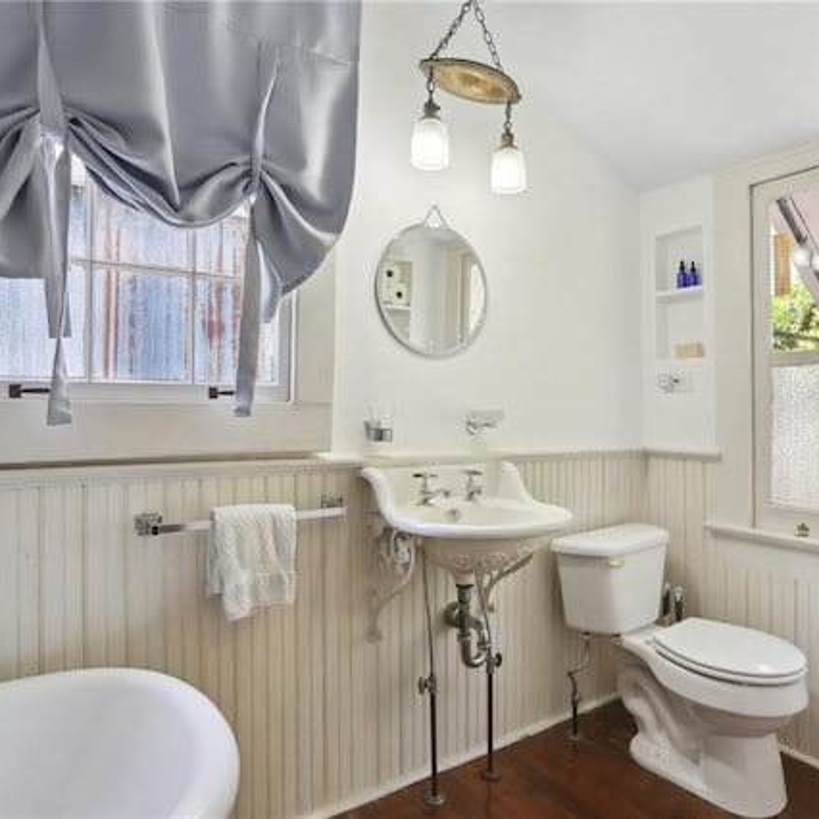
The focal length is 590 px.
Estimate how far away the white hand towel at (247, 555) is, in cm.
157.4
